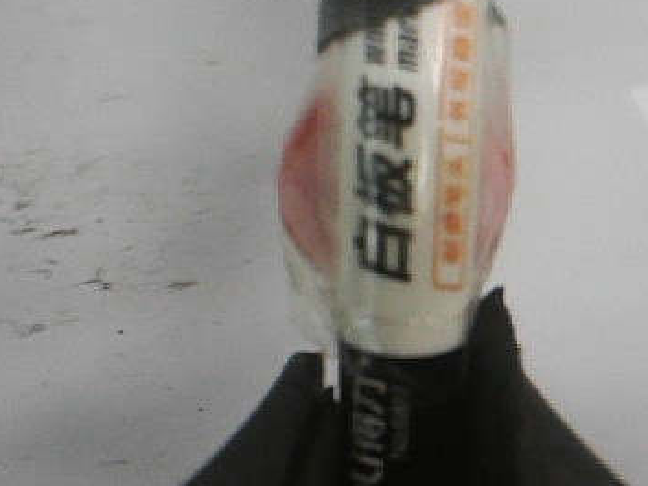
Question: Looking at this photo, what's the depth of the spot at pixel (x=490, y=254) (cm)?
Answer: It's roughly 10.6 cm from the lens.

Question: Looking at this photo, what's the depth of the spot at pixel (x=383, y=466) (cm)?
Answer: It's roughly 10.7 cm from the lens.

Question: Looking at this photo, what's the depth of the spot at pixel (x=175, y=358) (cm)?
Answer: It's roughly 24.4 cm from the lens.

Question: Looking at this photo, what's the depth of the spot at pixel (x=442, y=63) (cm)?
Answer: It's roughly 8.7 cm from the lens.

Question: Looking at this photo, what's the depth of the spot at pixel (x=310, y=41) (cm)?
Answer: It's roughly 18.5 cm from the lens.

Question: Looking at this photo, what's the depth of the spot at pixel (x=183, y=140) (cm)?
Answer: It's roughly 19.9 cm from the lens.

